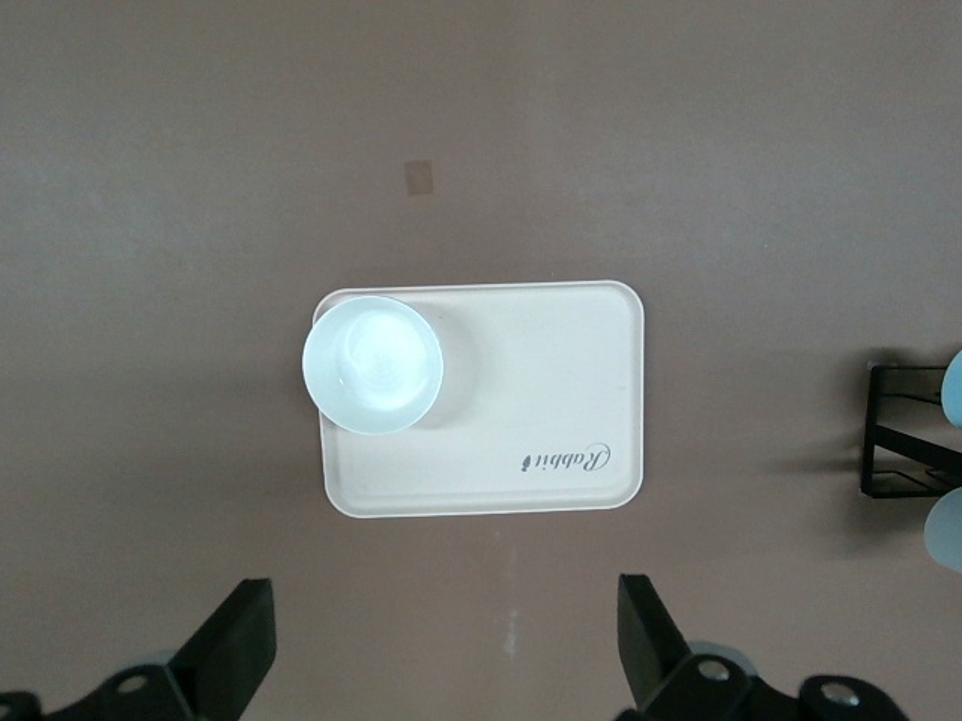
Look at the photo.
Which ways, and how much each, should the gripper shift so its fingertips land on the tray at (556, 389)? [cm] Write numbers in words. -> Eight centimetres right, one centimetre up, thirty-nine centimetres forward
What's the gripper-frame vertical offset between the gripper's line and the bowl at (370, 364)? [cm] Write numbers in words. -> Three centimetres up
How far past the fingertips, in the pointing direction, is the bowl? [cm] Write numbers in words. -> Thirty-seven centimetres
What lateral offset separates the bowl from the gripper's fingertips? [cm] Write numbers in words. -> Ten centimetres left
